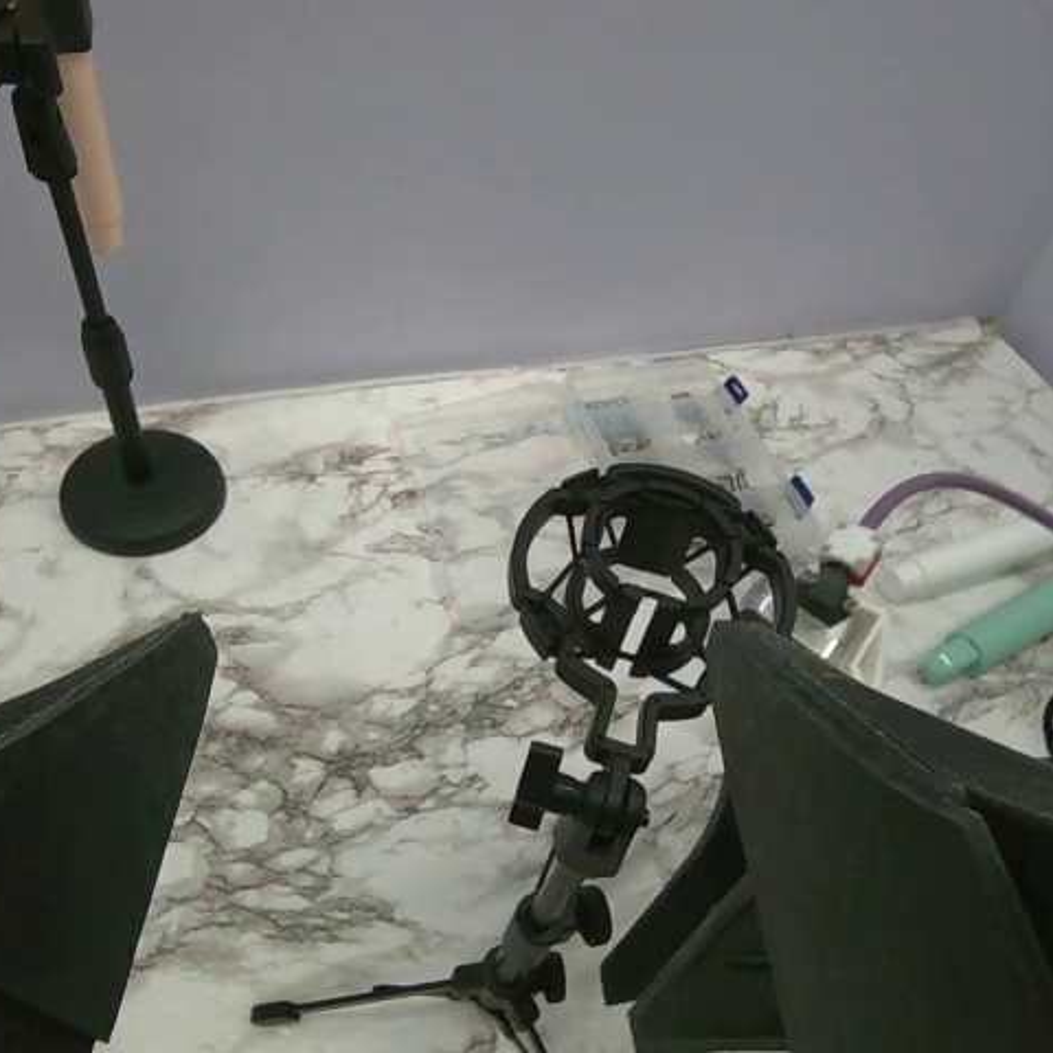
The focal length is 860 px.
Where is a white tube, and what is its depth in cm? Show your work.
Position in the image: (97, 191)
Edge pixels: (68, 53), (110, 252)
Span in pixels = √((110 - 68)² + (252 - 53)²) = 203 px
Real span ≈ 11.2 cm
Distance from the camera = focal length × real span / span in pixels = 860 × 11.2 / 203 = 47.4 cm
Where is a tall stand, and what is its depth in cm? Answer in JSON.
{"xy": [141, 492], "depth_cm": 58.8}
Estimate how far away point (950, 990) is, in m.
0.07
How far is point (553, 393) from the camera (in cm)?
73.7
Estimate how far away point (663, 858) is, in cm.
49.3
